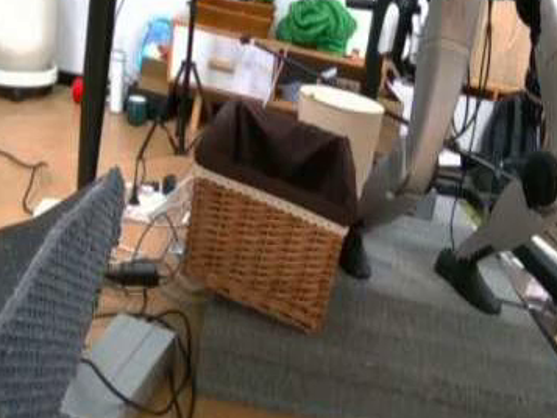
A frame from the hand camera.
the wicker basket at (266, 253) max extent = 29cm
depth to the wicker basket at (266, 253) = 97cm
